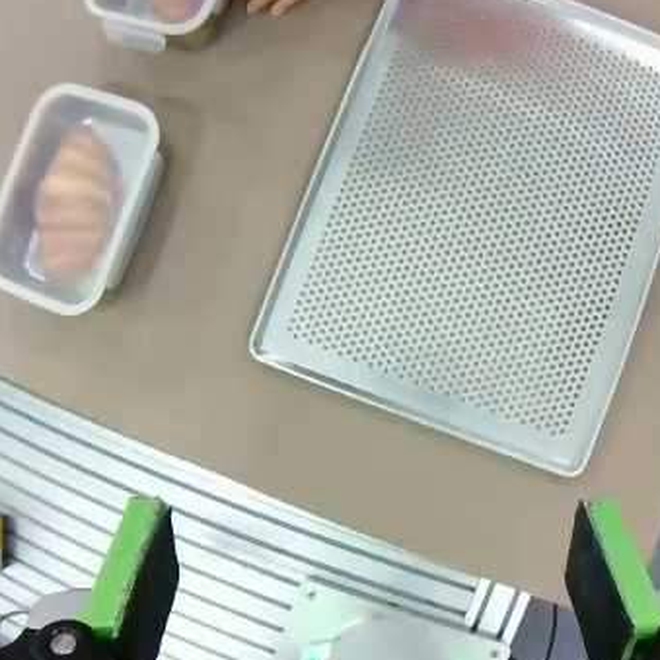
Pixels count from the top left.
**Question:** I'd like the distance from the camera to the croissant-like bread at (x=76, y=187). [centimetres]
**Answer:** Around 58.5 centimetres

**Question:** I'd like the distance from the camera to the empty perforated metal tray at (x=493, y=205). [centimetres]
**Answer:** Around 60.0 centimetres

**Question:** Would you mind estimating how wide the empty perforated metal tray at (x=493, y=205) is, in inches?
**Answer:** Around 12.2 inches

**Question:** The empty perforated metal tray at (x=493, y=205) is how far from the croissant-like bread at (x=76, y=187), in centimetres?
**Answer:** Around 36.9 centimetres

